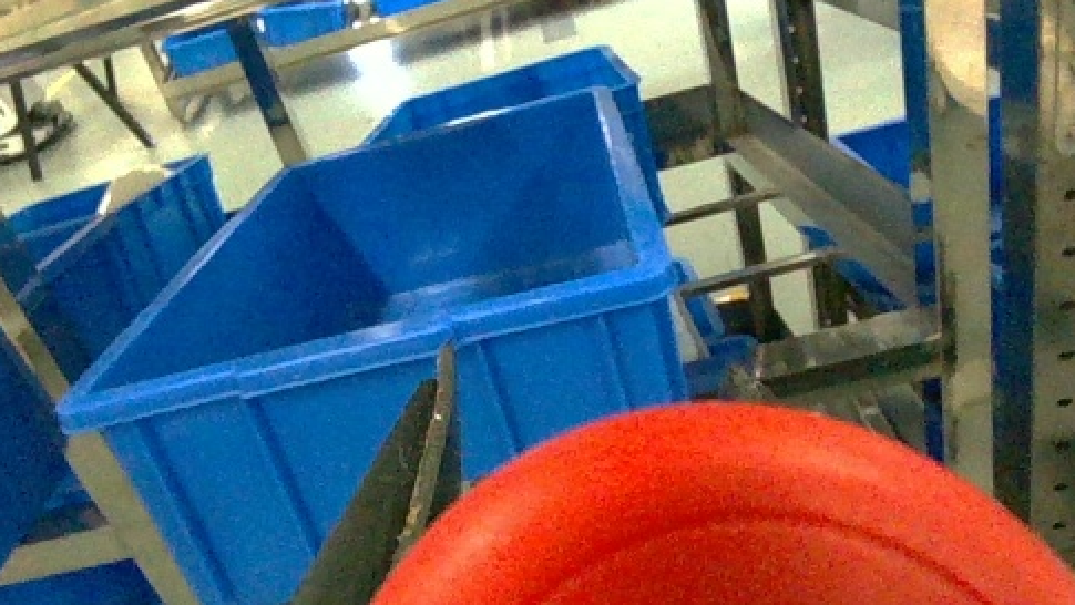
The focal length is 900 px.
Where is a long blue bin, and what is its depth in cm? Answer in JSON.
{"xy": [249, 400], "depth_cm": 48.0}
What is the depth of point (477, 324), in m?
0.455
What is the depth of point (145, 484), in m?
0.511
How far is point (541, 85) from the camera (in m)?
1.314
